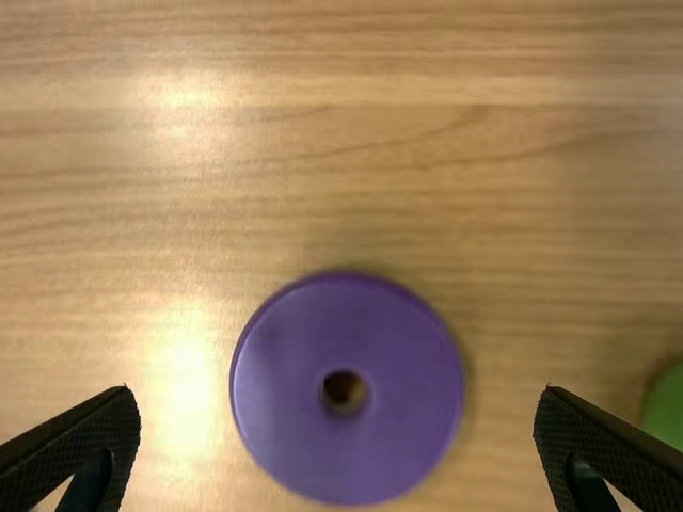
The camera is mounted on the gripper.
**Question:** is the point at (652, 448) more distant from the lens than the point at (525, 462)
Reply YES or NO.
**Answer:** NO

**Question:** Does the gap between the lens and the point at (67, 382) exceed 30 cm? Reply YES or NO.
**Answer:** NO

**Question:** What's the distance from my viewpoint to the point at (145, 175)? (in centimetres) Use a full sentence.
**Answer:** From the lens, the point at (145, 175) is about 15.6 cm away.

**Question:** Guess how far the point at (188, 41) is from the lens. (in centimetres) Use a full sentence.
**Answer:** Relative to the camera, the point at (188, 41) sits at a depth of 15.4 cm.

**Question:** Where along the depth axis is the point at (481, 91), counting from the camera? (in centimetres) Use a full sentence.
**Answer:** The distance between the lens and the point at (481, 91) is 14.5 cm.

**Question:** Find the distance between the point at (463, 65) and the camera. (in centimetres) Use a full sentence.
**Answer:** As far as I can tell, the point at (463, 65) is 14.5 cm from the camera.

